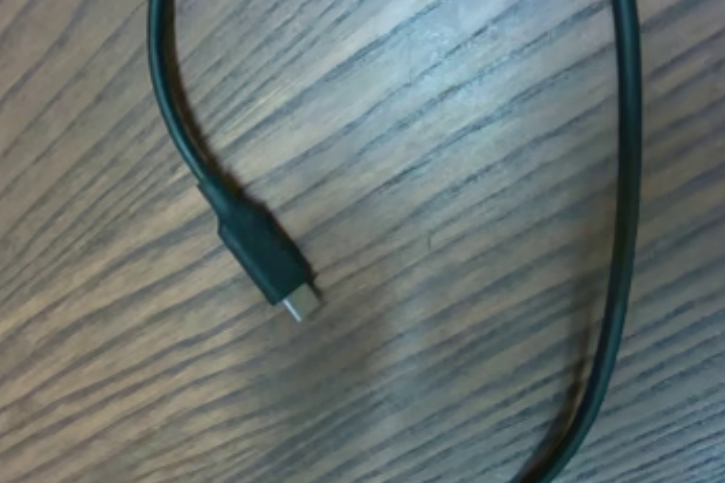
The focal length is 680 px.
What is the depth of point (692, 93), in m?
0.13
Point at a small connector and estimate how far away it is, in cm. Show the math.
Position in the image: (258, 243)
Edge pixels: (218, 188), (311, 312)
Size in the image = sqrt((311 - 218)^2 + (312 - 188)^2) = 155 px
Actual size ≈ 3.8 cm
Distance from the camera = focal length * actual size / size in the image = 680 * 3.8 / 155 = 16.7 cm
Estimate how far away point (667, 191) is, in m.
0.14
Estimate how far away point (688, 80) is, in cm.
13.2
